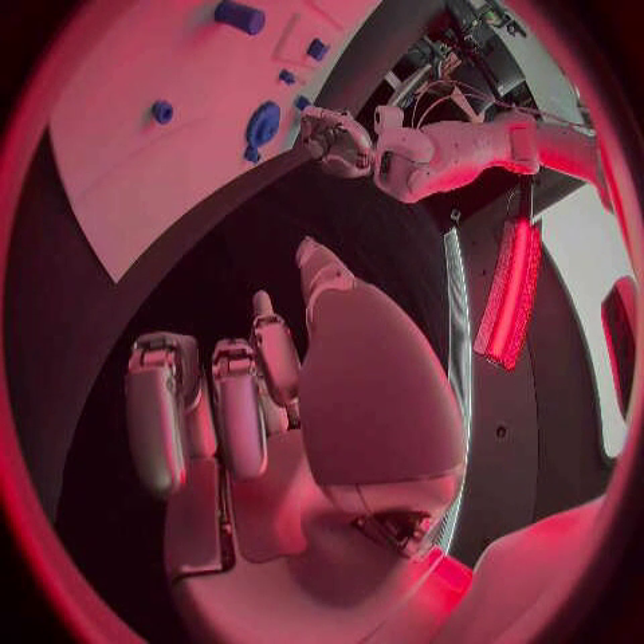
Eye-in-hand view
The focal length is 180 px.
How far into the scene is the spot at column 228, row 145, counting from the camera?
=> 178 mm
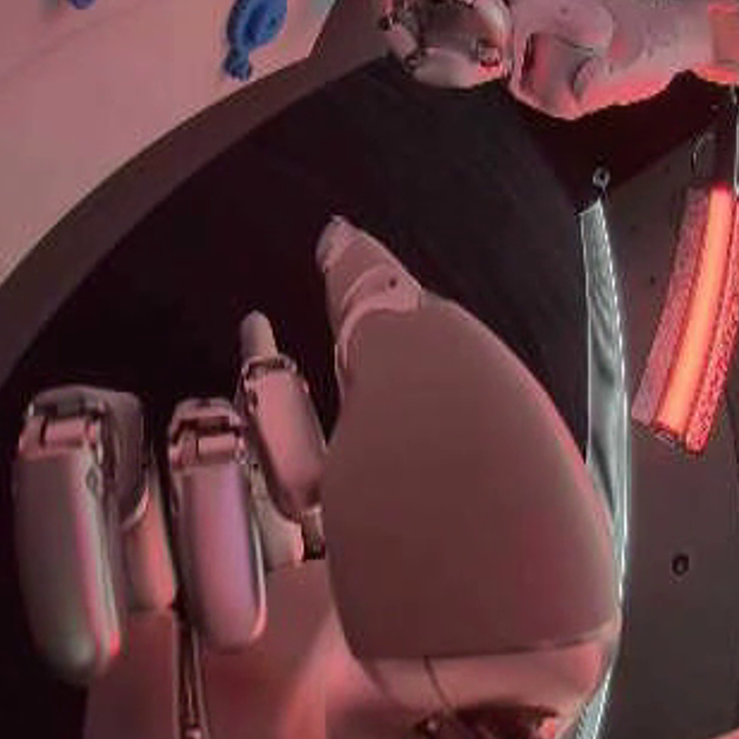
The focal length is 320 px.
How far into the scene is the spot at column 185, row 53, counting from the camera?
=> 165 mm
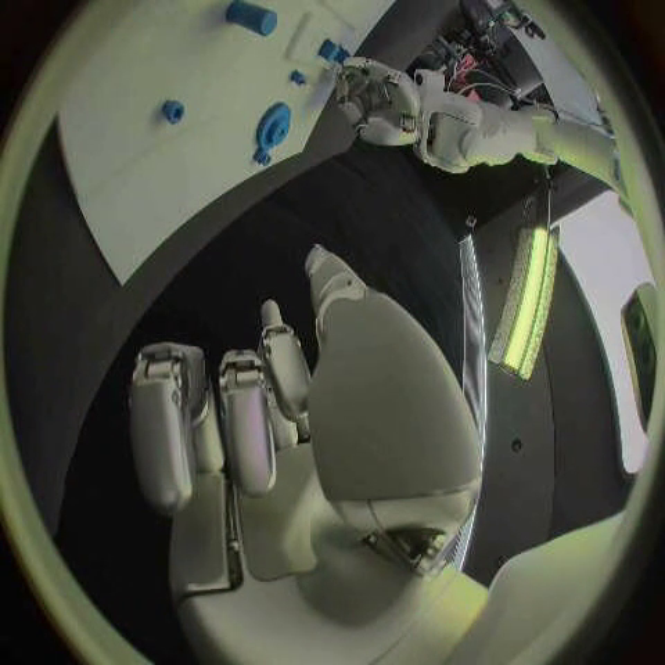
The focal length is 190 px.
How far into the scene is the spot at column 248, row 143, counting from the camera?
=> 191 mm
